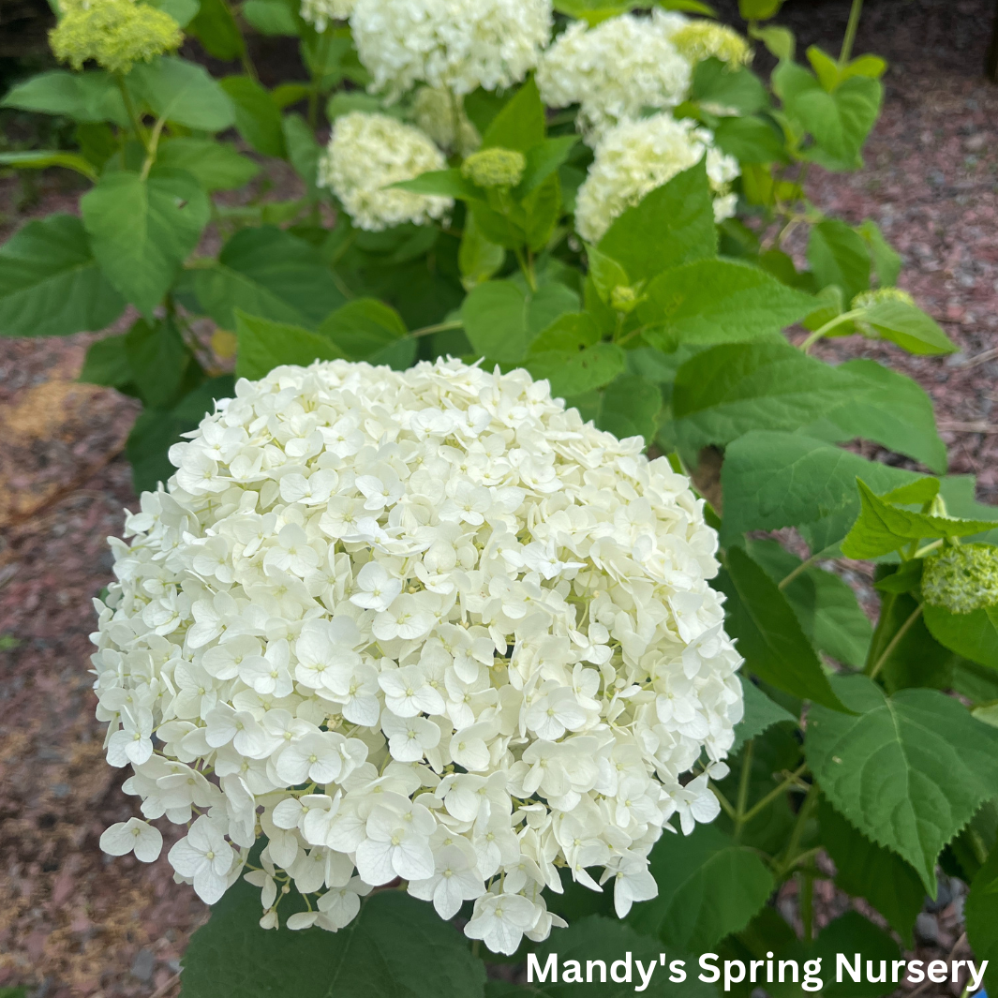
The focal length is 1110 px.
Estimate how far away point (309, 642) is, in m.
0.403
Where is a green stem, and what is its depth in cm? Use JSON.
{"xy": [894, 642], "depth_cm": 53.8}
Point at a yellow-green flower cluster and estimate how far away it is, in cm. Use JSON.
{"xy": [711, 43], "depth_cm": 82.5}
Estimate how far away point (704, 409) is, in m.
0.584
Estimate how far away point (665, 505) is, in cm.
47.1
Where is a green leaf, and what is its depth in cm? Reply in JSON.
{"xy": [796, 487], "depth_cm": 48.7}
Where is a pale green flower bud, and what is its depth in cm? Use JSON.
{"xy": [495, 168], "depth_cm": 62.3}
